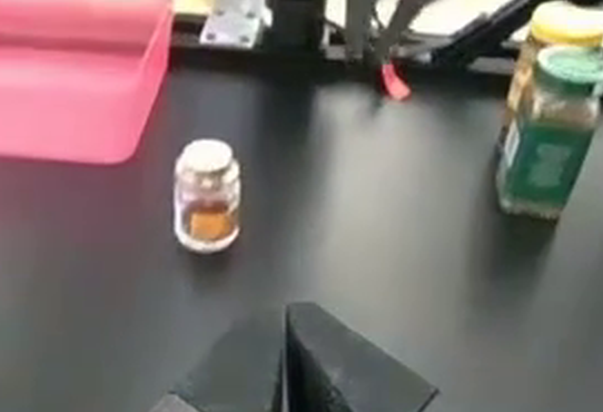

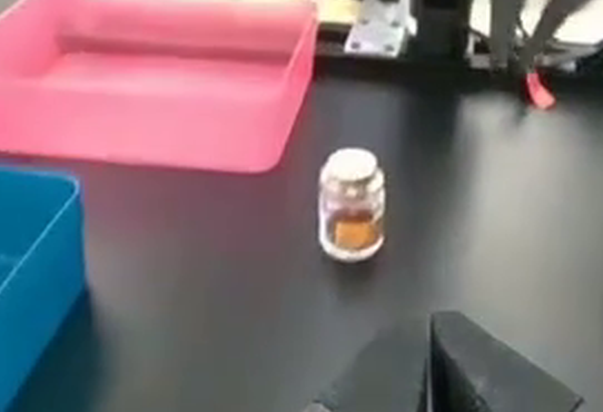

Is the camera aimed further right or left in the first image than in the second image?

right

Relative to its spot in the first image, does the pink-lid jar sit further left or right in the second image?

right

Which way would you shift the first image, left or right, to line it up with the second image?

right

